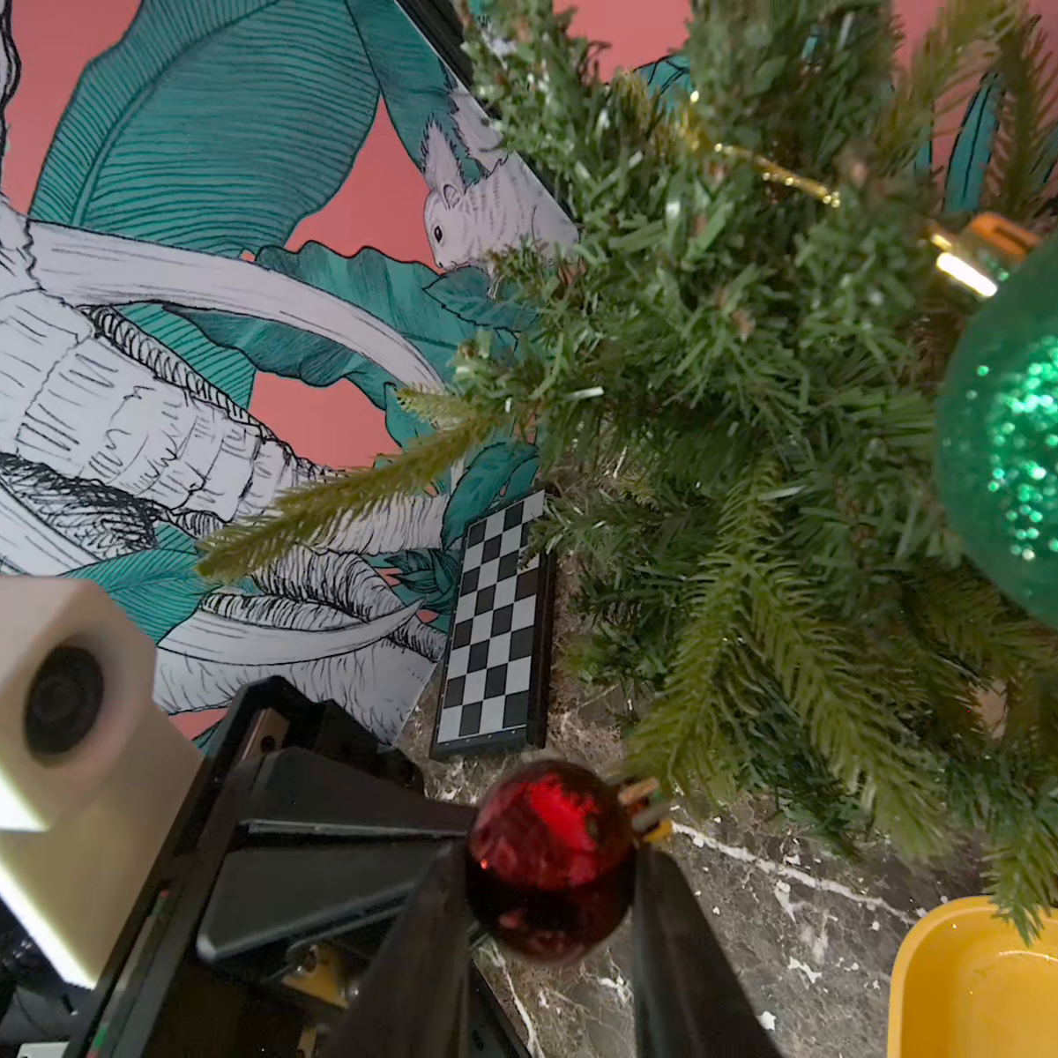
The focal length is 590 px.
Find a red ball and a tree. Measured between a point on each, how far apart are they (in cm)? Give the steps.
Red ball: pixel (552, 846), depth ~ 8.8 cm
Tree: pixel (781, 585), depth ~ 16.0 cm
Gap across the image ~ 7.0 cm
Depth gap = 16.0 - 8.8 = 7.2 cm
Total distance = sqrt(gap across the image**2 + depth gap**2) = sqrt(7.0**2 + 7.2**2) = 10.0 cm
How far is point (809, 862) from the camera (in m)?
0.373
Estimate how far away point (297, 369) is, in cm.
61.9
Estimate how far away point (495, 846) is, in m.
0.089
